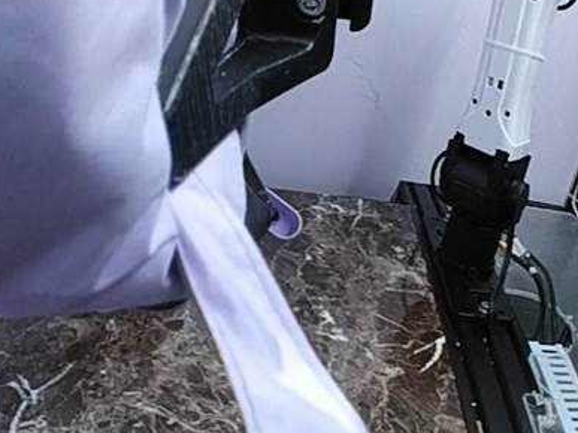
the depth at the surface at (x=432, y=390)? 38.3 cm.
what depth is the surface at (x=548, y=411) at 36.0 cm.
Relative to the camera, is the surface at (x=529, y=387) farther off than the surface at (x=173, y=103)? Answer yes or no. Yes.
